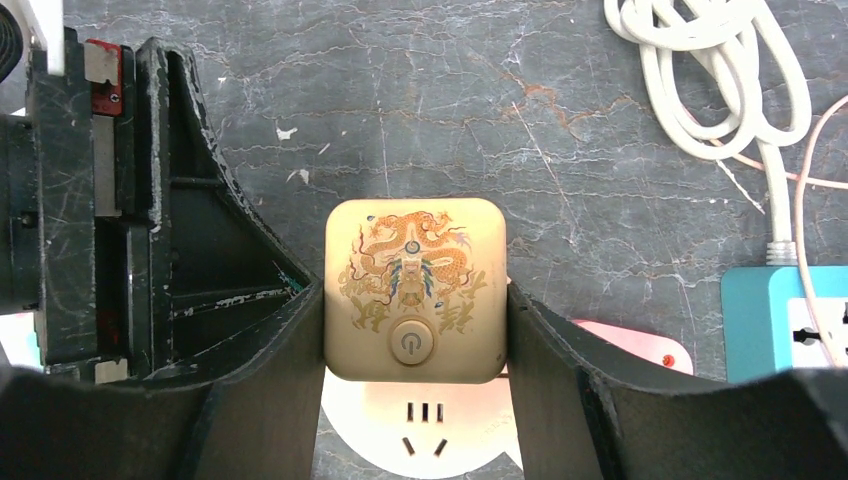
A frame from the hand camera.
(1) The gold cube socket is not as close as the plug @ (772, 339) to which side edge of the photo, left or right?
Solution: right
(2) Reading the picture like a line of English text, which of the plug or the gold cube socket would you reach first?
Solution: the gold cube socket
